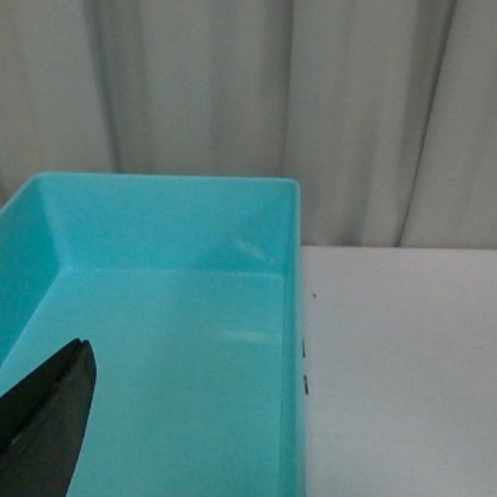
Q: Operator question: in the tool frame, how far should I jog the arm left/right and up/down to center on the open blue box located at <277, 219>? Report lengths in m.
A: Right by 0.007 m and down by 0.185 m.
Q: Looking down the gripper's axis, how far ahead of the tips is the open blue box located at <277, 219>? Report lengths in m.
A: About 0.374 m.
